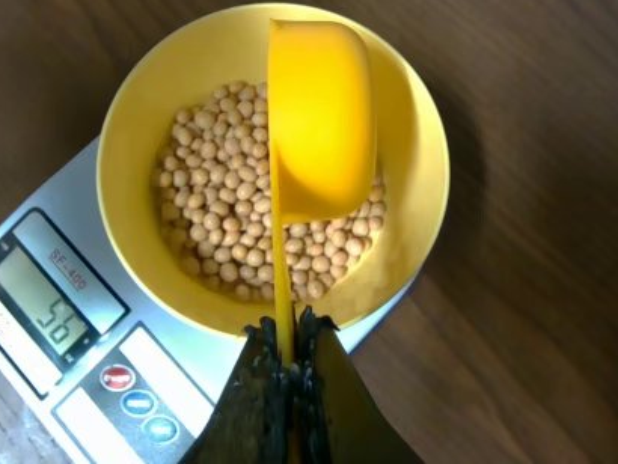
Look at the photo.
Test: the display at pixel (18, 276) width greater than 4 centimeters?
no
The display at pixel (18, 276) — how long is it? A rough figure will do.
The estimated length of the display at pixel (18, 276) is 5 centimeters.
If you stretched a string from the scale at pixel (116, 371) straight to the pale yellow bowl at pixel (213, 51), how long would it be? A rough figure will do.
The 3D distance between the scale at pixel (116, 371) and the pale yellow bowl at pixel (213, 51) comes to 14 centimeters.
